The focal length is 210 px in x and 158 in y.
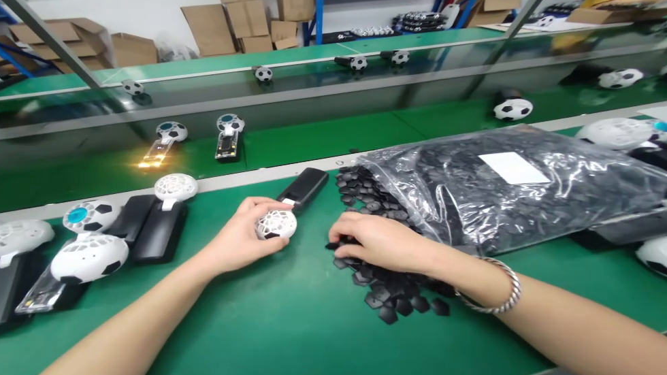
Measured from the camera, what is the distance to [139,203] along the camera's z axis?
303 millimetres

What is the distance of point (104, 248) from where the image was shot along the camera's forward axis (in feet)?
0.706

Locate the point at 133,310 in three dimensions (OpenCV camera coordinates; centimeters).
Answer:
(-18.8, 15.5, 19.3)

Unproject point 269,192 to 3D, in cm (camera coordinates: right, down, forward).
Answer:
(-11.4, 1.2, 36.7)

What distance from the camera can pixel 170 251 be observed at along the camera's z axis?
0.915 feet

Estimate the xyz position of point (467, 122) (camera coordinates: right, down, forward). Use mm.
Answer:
(336, -223, 584)

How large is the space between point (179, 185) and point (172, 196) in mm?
26

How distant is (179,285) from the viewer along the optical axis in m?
0.202

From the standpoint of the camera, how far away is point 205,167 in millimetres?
408

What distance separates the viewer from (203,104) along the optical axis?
1.854 feet

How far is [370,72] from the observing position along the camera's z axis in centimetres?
82.5

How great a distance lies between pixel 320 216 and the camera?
0.347 metres

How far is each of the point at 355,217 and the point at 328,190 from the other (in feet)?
0.349

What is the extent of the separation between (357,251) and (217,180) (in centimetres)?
29.2

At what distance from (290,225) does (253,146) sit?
0.968ft

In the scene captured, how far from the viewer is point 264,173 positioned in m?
0.406
